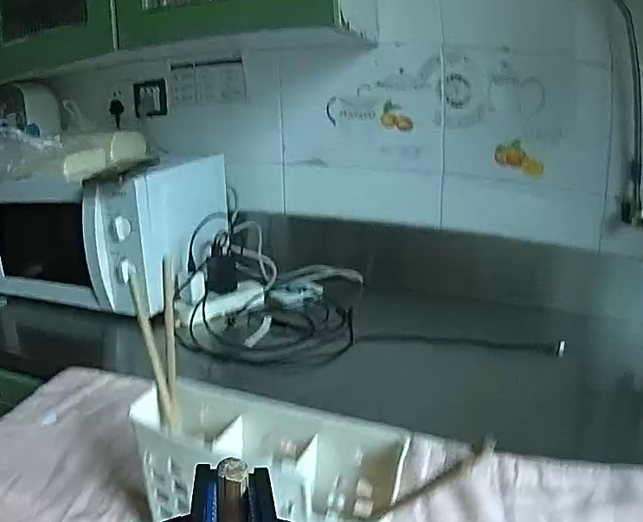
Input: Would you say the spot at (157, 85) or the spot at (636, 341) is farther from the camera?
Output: Looks like the spot at (157, 85).
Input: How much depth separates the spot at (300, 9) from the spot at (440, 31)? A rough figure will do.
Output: It's 244 millimetres deeper.
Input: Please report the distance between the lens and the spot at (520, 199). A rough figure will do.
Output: The spot at (520, 199) sits about 989 millimetres away.
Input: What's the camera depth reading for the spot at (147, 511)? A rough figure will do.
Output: Approximately 433 millimetres.
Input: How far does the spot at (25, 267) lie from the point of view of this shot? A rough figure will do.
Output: That's 939 millimetres.
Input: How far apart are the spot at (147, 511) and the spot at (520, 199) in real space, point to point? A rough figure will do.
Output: The distance is about 858 millimetres.
